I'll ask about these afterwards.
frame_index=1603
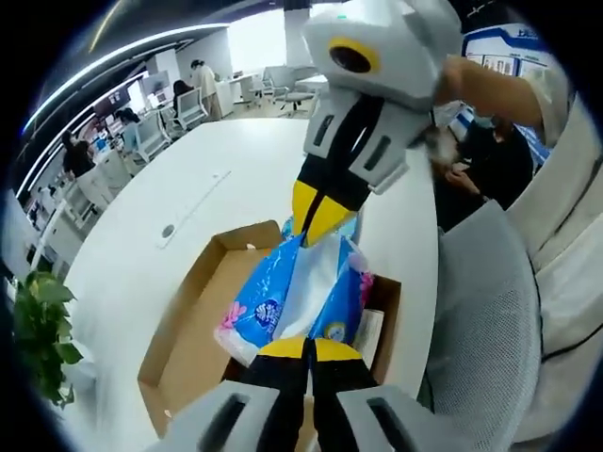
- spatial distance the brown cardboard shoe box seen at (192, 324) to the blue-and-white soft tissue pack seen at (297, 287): 22 centimeters.
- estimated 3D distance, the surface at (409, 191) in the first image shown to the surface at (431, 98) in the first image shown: 42 centimeters.
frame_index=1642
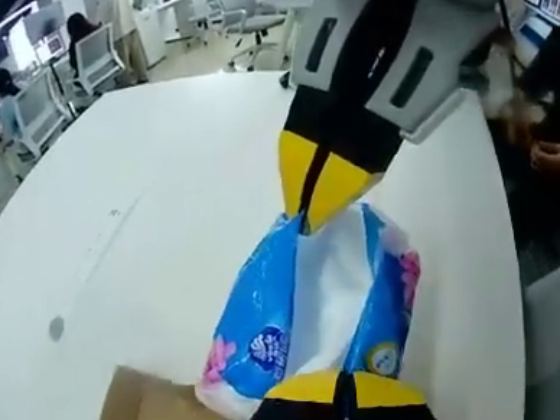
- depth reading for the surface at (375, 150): 11 centimeters.
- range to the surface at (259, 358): 12 centimeters.
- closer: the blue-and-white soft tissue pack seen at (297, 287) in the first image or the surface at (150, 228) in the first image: The blue-and-white soft tissue pack seen at (297, 287) in the first image.
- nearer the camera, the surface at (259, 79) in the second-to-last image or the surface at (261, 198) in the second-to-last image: The surface at (261, 198) in the second-to-last image.
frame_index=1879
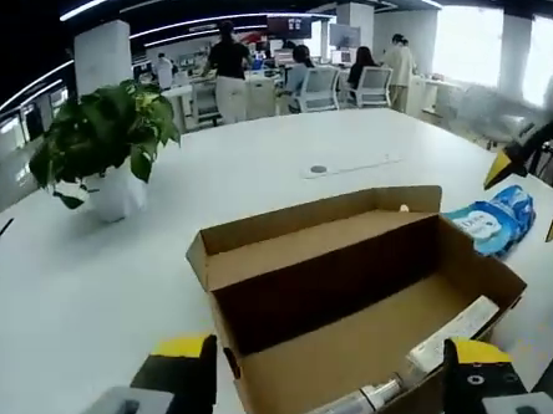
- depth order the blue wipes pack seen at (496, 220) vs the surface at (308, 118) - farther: The surface at (308, 118).
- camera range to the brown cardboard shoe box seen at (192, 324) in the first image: 25 centimeters.
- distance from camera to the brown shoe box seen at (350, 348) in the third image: 25 centimeters.
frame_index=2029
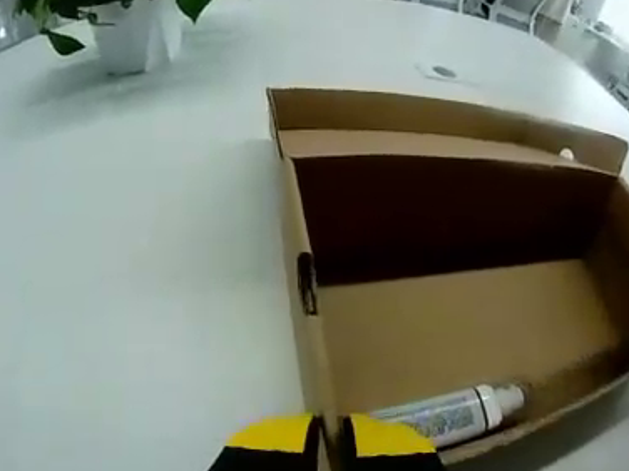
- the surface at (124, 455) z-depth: 15 centimeters.
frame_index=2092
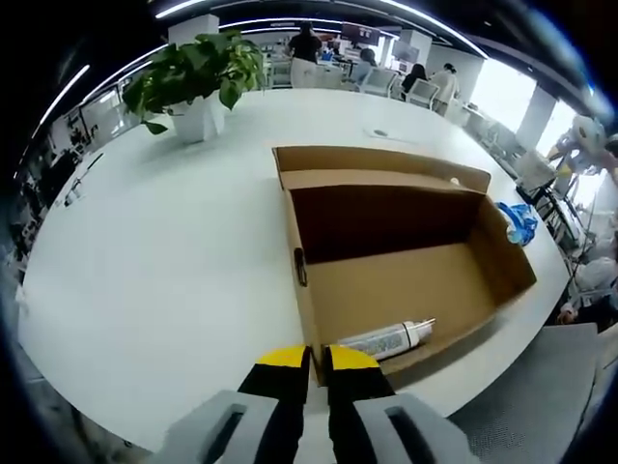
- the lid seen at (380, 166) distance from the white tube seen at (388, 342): 29 centimeters.
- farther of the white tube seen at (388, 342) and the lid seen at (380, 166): The lid.
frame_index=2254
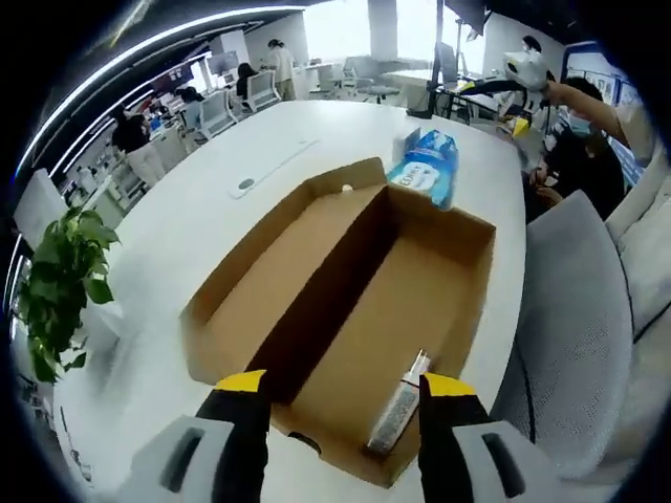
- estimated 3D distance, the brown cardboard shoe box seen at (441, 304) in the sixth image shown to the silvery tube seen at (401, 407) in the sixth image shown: 14 centimeters.
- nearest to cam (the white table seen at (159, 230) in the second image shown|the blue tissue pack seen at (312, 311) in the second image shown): The blue tissue pack.
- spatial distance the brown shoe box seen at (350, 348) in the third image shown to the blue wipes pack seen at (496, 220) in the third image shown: 33 centimeters.
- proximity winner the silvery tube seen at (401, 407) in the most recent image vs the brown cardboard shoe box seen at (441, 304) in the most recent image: The silvery tube.
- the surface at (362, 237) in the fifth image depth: 24 centimeters.
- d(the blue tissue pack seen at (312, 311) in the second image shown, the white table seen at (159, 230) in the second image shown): 34 centimeters.
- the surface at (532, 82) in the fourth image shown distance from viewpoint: 57 centimeters.
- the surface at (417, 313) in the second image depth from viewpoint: 27 centimeters.
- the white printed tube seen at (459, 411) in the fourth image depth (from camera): 16 centimeters.
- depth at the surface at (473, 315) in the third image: 19 centimeters.
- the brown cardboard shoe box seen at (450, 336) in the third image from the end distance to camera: 22 centimeters.
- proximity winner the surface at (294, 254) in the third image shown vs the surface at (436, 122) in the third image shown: The surface at (294, 254) in the third image shown.
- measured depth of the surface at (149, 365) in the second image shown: 29 centimeters.
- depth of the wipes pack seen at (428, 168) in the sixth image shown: 36 centimeters.
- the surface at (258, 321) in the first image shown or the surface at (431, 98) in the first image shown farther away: The surface at (258, 321) in the first image shown.
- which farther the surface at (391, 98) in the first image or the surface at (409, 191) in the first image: The surface at (409, 191) in the first image.
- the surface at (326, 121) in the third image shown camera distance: 100 centimeters.
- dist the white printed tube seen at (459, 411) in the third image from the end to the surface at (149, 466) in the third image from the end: 18 centimeters.
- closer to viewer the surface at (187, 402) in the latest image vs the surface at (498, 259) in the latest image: The surface at (187, 402) in the latest image.
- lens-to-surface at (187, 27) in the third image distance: 503 centimeters.
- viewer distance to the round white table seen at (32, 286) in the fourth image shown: 22 centimeters.
